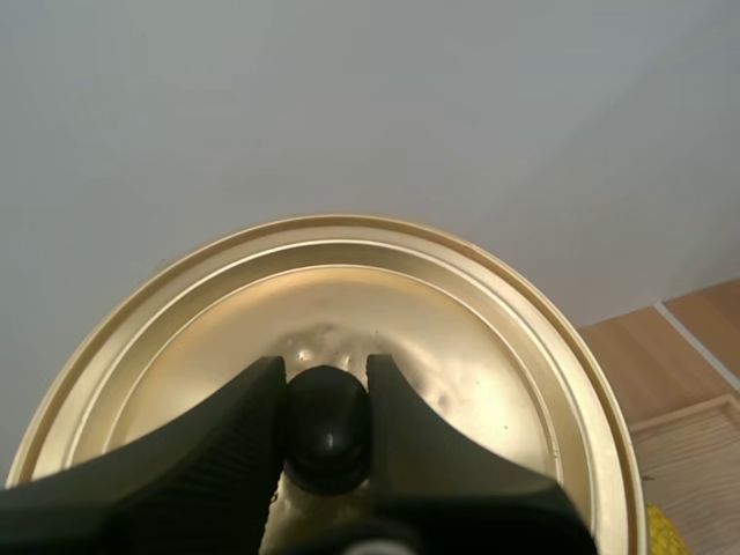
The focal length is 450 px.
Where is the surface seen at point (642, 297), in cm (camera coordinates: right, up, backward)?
(36.1, -3.0, -61.0)

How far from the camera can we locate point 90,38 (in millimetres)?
248

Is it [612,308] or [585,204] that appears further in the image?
[612,308]

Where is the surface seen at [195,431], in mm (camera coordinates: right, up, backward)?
(-33, -28, -81)

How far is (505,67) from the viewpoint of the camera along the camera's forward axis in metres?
0.33

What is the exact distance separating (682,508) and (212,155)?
0.54 metres

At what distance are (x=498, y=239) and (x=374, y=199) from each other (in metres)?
0.15

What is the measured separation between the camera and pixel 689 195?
48.8 centimetres

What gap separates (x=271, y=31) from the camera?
0.27m

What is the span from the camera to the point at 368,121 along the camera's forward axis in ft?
1.08

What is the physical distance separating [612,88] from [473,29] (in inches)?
5.63

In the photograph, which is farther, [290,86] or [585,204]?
[585,204]

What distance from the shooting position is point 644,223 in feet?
1.64

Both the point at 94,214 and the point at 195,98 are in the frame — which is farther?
the point at 94,214

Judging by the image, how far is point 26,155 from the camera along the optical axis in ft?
0.92

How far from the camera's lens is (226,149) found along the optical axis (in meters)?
0.31

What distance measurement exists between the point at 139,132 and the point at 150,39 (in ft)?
0.20
